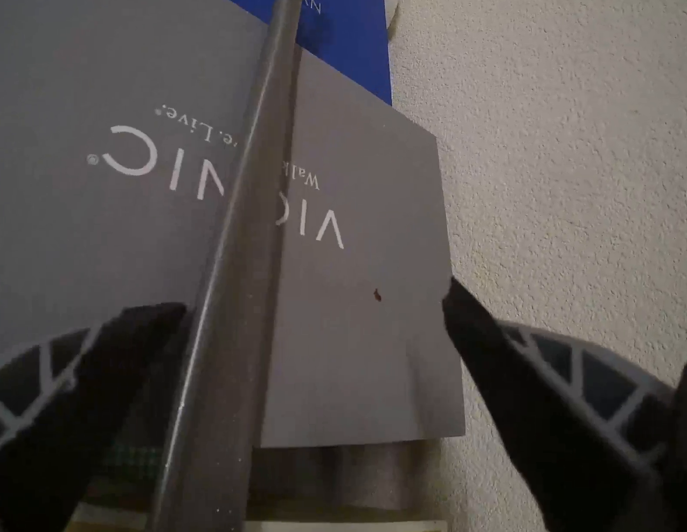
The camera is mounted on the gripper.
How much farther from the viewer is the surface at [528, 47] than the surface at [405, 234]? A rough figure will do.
approx. 6 cm
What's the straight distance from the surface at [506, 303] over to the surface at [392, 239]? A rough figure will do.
approx. 10 cm
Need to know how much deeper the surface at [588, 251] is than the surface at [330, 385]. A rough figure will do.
approx. 7 cm
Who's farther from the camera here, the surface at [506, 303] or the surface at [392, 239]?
the surface at [506, 303]
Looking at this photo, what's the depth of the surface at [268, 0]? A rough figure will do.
approx. 23 cm
